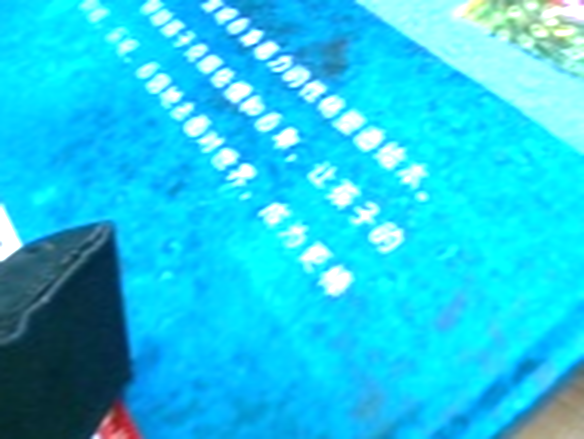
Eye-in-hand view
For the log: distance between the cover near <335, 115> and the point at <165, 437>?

71 mm

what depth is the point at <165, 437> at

99 mm

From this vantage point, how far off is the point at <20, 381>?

69 mm

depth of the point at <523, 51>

131 mm

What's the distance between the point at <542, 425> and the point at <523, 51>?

74 mm

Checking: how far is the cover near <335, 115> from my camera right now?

138 mm

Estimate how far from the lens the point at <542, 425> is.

122 mm

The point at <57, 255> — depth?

82 mm

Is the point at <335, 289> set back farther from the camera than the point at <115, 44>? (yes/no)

no

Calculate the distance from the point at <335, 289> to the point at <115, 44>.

97 mm

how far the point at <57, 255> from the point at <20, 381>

17 mm

